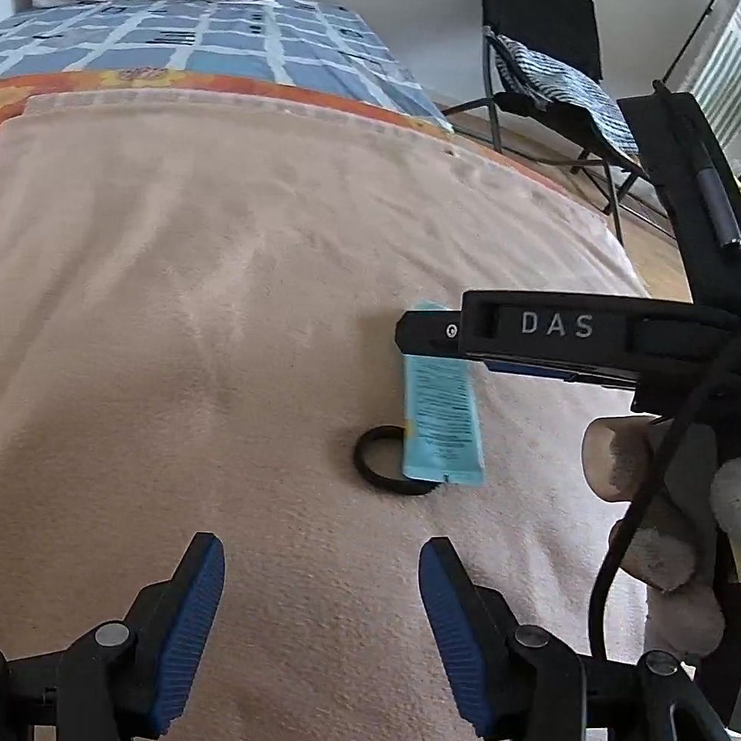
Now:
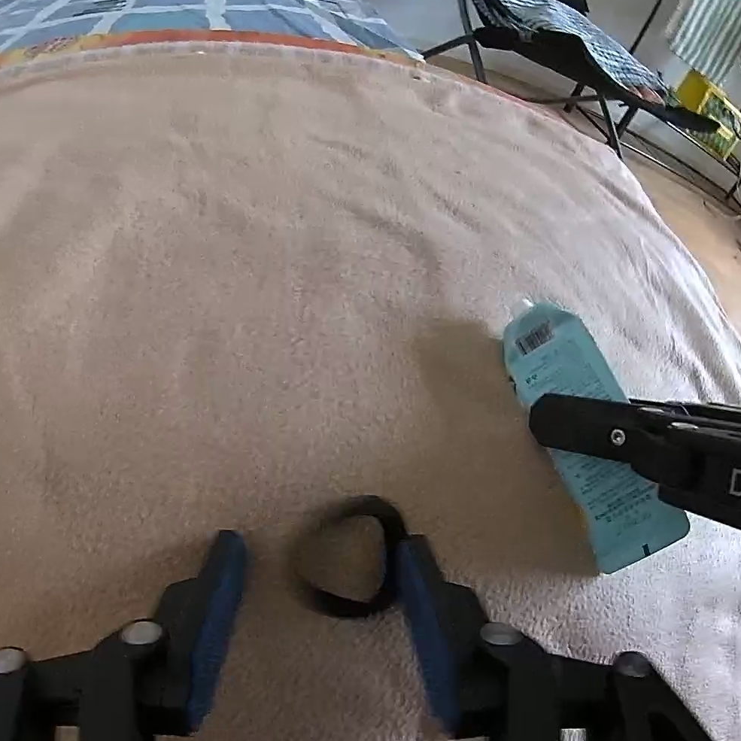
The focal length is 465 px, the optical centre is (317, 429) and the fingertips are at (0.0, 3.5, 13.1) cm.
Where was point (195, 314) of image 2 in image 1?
[316, 310]
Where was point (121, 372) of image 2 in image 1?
[271, 340]
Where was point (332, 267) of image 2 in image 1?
[398, 294]
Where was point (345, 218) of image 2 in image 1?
[403, 262]
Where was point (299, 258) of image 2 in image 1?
[376, 284]
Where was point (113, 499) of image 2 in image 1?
[270, 414]
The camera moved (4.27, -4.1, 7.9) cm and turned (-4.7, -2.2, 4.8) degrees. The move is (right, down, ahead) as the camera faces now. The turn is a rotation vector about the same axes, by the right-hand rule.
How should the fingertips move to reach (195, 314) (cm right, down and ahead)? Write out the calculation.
Match in image 1: (316, 310)
Lens distortion: small
Without the rotation = (316, 310) rotated by (4.7, 2.2, -4.8) degrees = (322, 268)
Parallax in x = 322 − 195 = 127 px
Pixels from centre = 322 − 317 = 5 px
Depth = (focal length × move right − pixels from centre × move ahead) ÷ parallax = (465 × 4.27 − 5 × 7.9) ÷ 127 = (1985.55 − 39.5) ÷ 127 = 1946.05 ÷ 127 = 15.3 cm
Right of the camera ≈ -4.2 cm
Down from the camera ≈ -4.0 cm
From the fingertips = (right, down, depth) − fingertips = (-4.2, -4.0, 15.3) − (0.0, 3.5, 13.1) = (-4.2, -7.5, 2.2) cm
Between the fingers? no
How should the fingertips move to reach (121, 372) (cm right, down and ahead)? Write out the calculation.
Match in image 1: (271, 340)
Lens distortion: too large to triangulate
Estimated depth ≈ 13.4 cm
Right of the camera ≈ -6.1 cm
Down from the camera ≈ -1.7 cm
From the fingertips = (right, down, depth) − fingertips = (-6.1, -1.7, 13.4) − (0.0, 3.5, 13.1) = (-6.1, -5.2, 0.3) cm
Between the fingers? no
